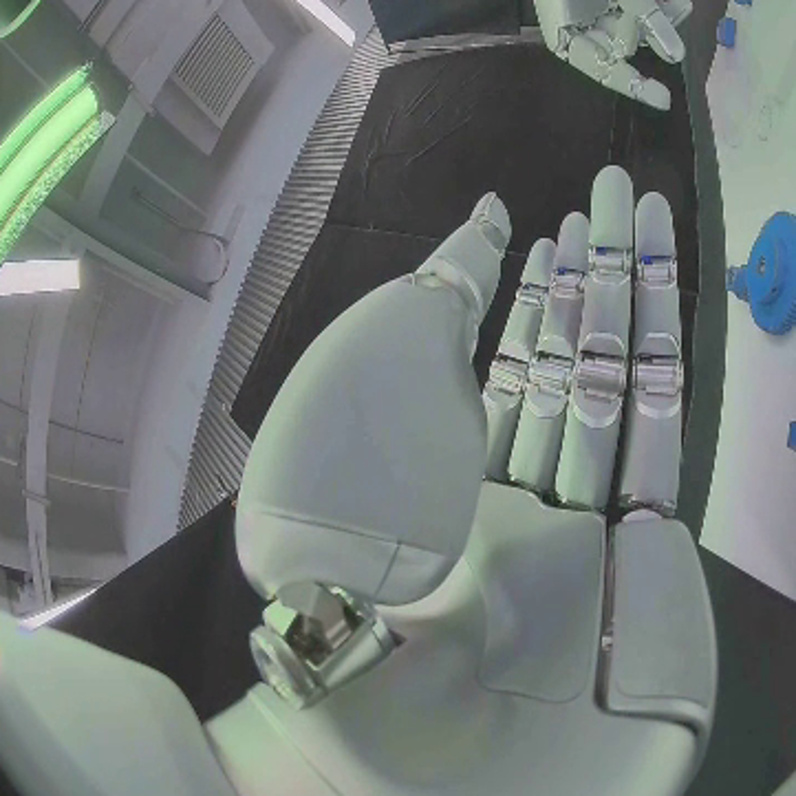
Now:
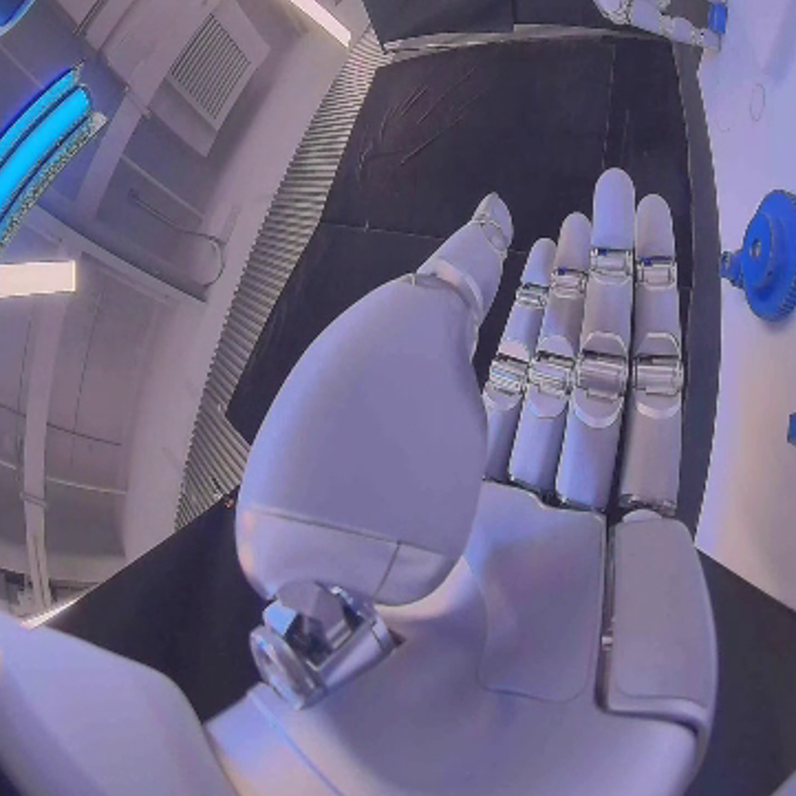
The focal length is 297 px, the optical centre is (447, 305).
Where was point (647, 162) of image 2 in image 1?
[650, 165]
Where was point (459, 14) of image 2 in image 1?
[465, 16]
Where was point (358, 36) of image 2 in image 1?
[363, 36]
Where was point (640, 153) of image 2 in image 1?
[645, 158]
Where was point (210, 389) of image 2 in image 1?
[214, 387]
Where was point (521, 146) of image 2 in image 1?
[526, 150]
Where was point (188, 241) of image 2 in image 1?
[192, 239]
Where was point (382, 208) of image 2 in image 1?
[388, 209]
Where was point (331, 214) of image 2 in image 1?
[336, 215]
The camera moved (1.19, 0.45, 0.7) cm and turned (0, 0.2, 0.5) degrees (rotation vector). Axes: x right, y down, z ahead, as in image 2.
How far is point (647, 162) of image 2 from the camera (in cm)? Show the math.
Match in image 1: (650, 165)
Lens distortion: too large to triangulate
Depth by eye ≈ 69.2 cm
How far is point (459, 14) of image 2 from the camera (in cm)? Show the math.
Match in image 1: (465, 16)
Lens distortion: small
Without the rotation = (465, 16) rotated by (0, -0.2, -0.5) degrees = (461, 16)
Disparity in x = 461 - 459 = 2 px, too small to triangulate
Depth by eye ≈ 100.1 cm
